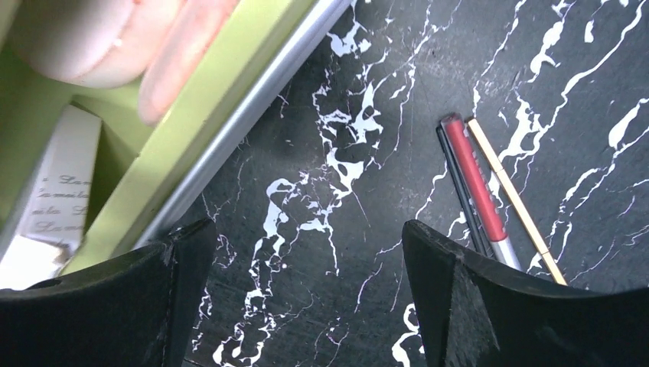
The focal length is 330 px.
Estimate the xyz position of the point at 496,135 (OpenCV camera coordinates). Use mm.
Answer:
(113, -34, 217)

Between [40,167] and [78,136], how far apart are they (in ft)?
0.08

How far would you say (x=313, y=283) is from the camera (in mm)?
273

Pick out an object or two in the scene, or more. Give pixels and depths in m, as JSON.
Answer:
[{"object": "pink disc", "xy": [76, 38], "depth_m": 0.103}]

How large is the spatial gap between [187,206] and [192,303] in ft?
0.12

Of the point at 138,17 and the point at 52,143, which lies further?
the point at 52,143

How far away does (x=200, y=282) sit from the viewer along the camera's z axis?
0.13 meters

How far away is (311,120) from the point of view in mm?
226

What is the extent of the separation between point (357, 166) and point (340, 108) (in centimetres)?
4.2

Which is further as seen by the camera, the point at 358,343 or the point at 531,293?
the point at 358,343

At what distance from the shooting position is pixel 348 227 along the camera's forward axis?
0.825ft

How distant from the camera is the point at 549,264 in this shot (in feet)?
0.78

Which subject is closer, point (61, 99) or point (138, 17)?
point (138, 17)

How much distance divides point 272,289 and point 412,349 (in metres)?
0.13

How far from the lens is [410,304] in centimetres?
27.0

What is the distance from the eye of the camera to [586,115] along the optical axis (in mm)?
207

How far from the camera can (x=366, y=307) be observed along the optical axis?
10.86 inches

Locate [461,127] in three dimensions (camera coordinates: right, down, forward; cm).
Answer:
(8.6, -3.8, 20.9)
